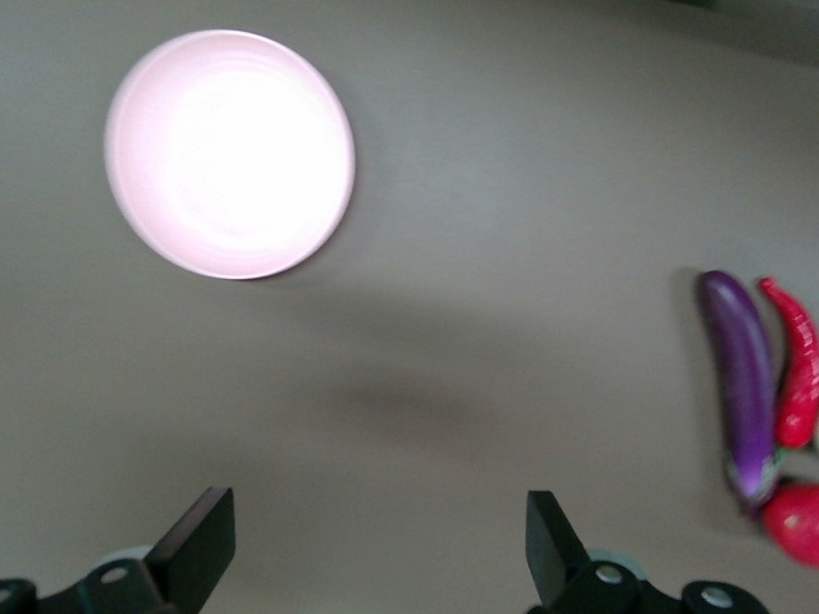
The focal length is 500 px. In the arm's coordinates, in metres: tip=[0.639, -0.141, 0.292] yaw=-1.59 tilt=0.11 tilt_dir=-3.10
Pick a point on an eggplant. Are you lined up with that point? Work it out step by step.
Eggplant: at (735, 326)
Going straight down, the gripper lands at: (399, 318)
Error right in the image: about 0.293 m
Error up in the image: about -0.006 m
Image right, in the arm's axes = (cos(yaw), sin(yaw)) = (cos(-1.59), sin(-1.59)) = (-0.019, -1.000)
Image up, in the arm's axes = (-sin(yaw), cos(yaw)) = (1.000, -0.019)
Move = error right * image right + error up * image up = 0.293 * (-0.019, -1.000) + (-0.006) * (1.000, -0.019) = (-0.012, -0.293) m
Target = tip + move = (0.639, -0.141) + (-0.012, -0.293) = (0.627, -0.434) m
Distance to move = sqrt((-0.012)^2 + (-0.293)^2) = 0.293 m
Lined up (within 0.02 m)? 0.293 >= 0.02, so no
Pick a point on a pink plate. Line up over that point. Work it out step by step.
Pink plate: at (232, 156)
Going straight down, the gripper lands at: (399, 318)
Error right in the image: about -0.141 m
Error up in the image: about 0.144 m
Image right, in the arm's axes = (cos(yaw), sin(yaw)) = (cos(-1.59), sin(-1.59)) = (-0.019, -1.000)
Image up, in the arm's axes = (-sin(yaw), cos(yaw)) = (1.000, -0.019)
Move = error right * image right + error up * image up = -0.141 * (-0.019, -1.000) + 0.144 * (1.000, -0.019) = (0.147, 0.138) m
Target = tip + move = (0.639, -0.141) + (0.147, 0.138) = (0.786, -0.003) m
Distance to move = sqrt(0.147^2 + 0.138^2) = 0.202 m
Already lined up (within 0.02 m)? 0.202 >= 0.02, so no
